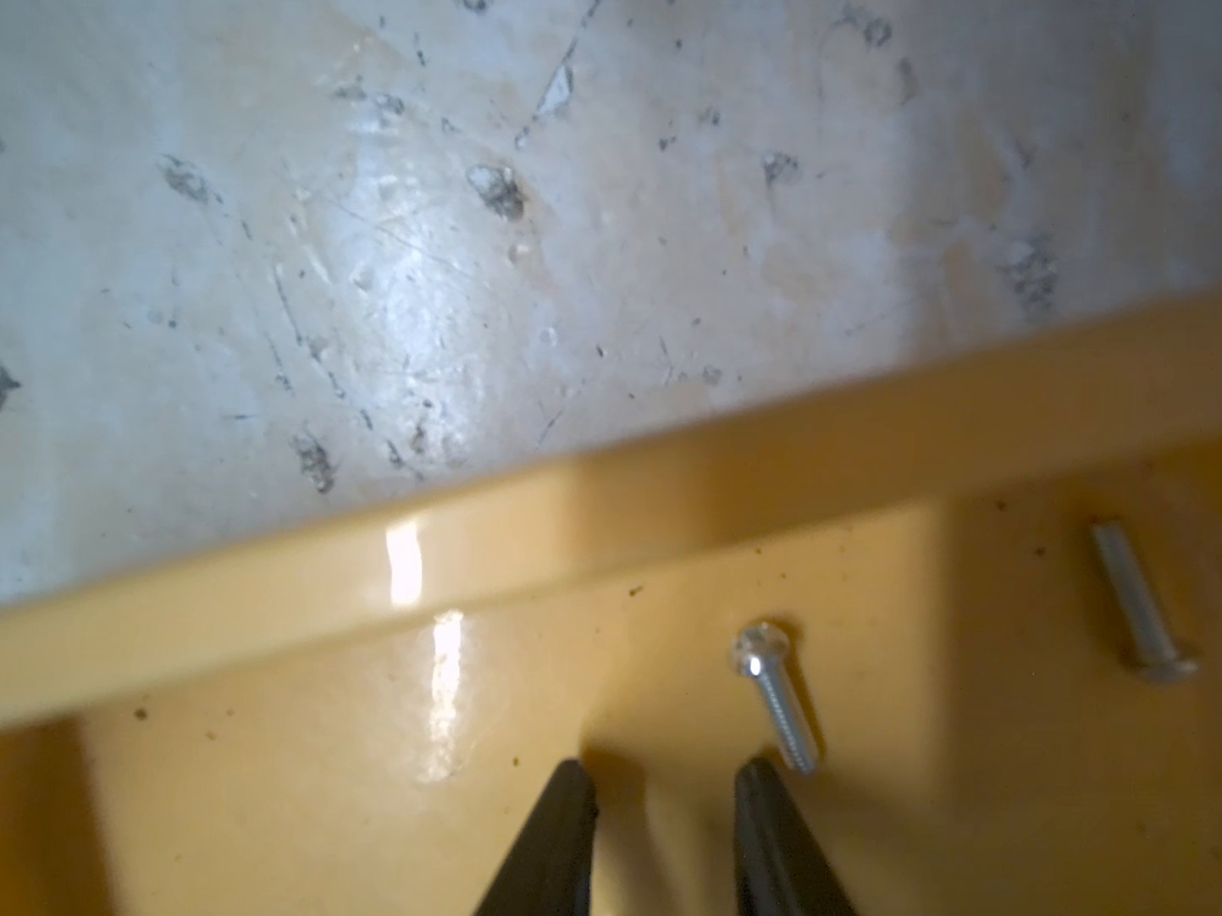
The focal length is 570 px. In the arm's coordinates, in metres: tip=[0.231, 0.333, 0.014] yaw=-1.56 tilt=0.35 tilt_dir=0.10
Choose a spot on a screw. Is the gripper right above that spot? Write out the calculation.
Screw: pixel (760, 650)
Going straight down, the gripper lands at: (634, 785)
Error right in the image ≈ 0.020 m
Error up in the image ≈ 0.026 m
Image right, in the arm's axes = (cos(yaw), sin(yaw)) = (cos(-1.56), sin(-1.56)) = (0.011, -1.000)
Image up, in the arm's axes = (-sin(yaw), cos(yaw)) = (1.000, 0.011)
Move = error right × image right + error up × image up = 0.020 × (0.011, -1.000) + 0.026 × (1.000, 0.011) = (0.026, -0.020) m
Target = tip + move = (0.231, 0.333) + (0.026, -0.020) = (0.257, 0.313) m
Distance to move = √(0.026² + (-0.020)²) = 0.033 m
Lined up (within 0.02 m)? 0.033 ≥ 0.02, so no
